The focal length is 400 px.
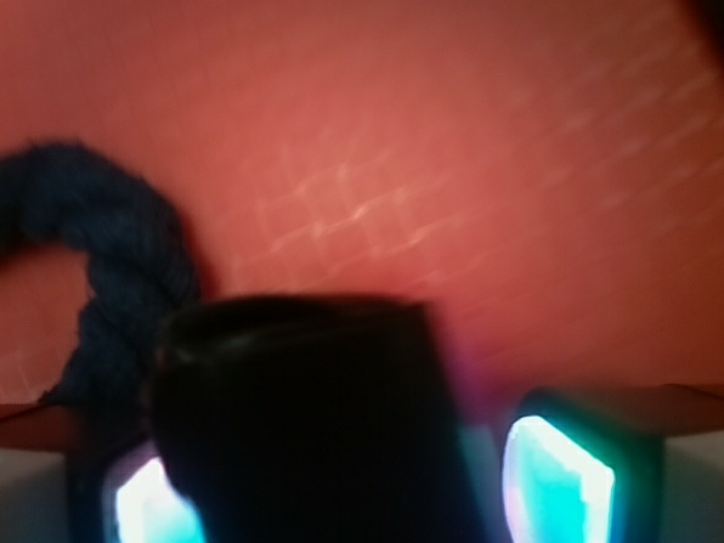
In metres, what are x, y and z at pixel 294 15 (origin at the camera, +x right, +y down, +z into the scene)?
(-0.014, -0.055, 0.085)

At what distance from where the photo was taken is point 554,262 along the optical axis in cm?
8.6

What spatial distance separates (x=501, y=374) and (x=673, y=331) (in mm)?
41

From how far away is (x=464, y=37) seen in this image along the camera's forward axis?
3.39 inches

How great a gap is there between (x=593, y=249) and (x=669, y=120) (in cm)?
3.5

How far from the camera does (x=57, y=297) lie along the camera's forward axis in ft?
0.262

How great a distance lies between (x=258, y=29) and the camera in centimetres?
8.4

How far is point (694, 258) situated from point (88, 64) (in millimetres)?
142

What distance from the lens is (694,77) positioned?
0.088 metres

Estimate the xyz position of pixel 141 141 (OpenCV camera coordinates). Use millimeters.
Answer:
(-47, -28, 83)

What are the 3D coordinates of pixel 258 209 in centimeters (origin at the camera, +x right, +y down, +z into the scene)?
(-2.2, -1.3, 8.4)

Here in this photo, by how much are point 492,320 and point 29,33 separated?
124mm

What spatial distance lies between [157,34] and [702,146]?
0.125 metres

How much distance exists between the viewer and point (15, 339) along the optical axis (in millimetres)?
81

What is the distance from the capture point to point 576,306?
8.6 cm

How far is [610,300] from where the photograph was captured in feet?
0.282

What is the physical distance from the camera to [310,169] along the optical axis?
0.084 metres

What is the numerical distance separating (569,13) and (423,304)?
7.3 centimetres
